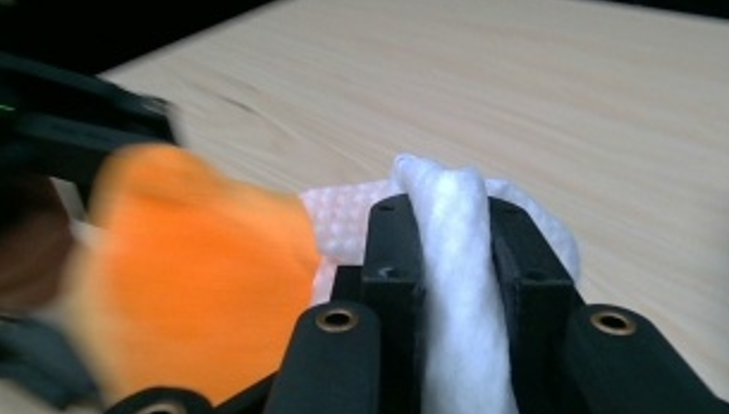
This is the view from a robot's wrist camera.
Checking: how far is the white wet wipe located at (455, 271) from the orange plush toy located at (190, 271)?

2.7 inches

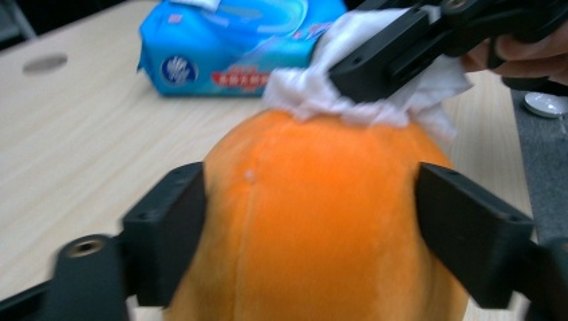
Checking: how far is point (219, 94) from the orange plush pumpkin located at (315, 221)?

9.5 inches

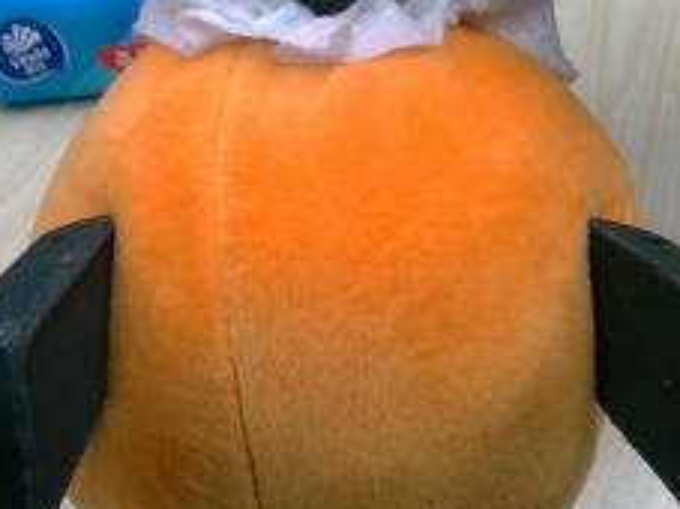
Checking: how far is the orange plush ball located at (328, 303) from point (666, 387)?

1.6 inches

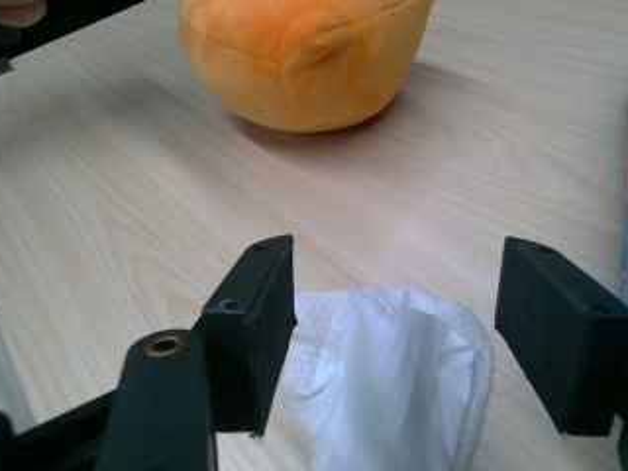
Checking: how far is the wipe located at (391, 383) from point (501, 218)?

4.2 inches

